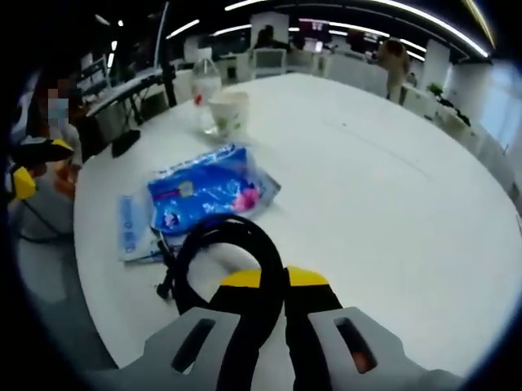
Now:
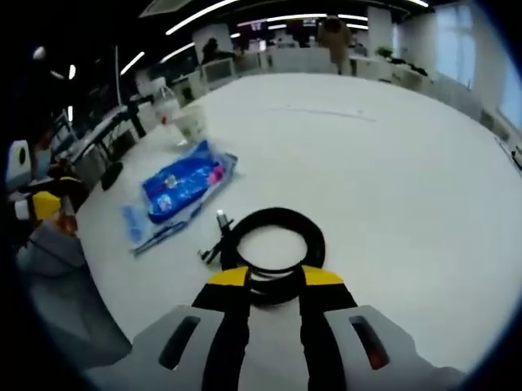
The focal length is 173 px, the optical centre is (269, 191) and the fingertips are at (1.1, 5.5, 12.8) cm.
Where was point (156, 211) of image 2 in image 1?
[159, 224]
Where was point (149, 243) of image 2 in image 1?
[144, 259]
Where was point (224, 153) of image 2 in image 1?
[265, 174]
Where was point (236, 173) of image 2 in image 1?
[274, 205]
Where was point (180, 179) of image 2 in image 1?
[199, 190]
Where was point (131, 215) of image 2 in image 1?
[129, 213]
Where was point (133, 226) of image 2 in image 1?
[129, 227]
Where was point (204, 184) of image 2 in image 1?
[229, 207]
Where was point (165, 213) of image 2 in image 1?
[170, 231]
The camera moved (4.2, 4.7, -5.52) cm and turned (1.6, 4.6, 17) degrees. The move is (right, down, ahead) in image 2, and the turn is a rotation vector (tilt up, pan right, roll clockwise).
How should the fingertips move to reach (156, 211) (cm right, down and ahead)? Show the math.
Same point in image 1: (159, 224)
Lens distortion: too large to triangulate
Depth by eye: about 20.1 cm
Right of the camera: about -15.6 cm
Down from the camera: about 2.8 cm
From the fingertips = (right, down, depth) - fingertips = (-15.6, 2.8, 20.1) - (1.1, 5.5, 12.8) = (-16.7, -2.7, 7.3) cm
Between the fingers? no
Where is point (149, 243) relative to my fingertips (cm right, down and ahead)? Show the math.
Same point in image 1: (144, 259)
Lens distortion: too large to triangulate
Depth by eye: about 18.4 cm
Right of the camera: about -16.1 cm
Down from the camera: about 7.0 cm
From the fingertips = (right, down, depth) - fingertips = (-16.1, 7.0, 18.4) - (1.1, 5.5, 12.8) = (-17.2, 1.5, 5.6) cm
Between the fingers? no
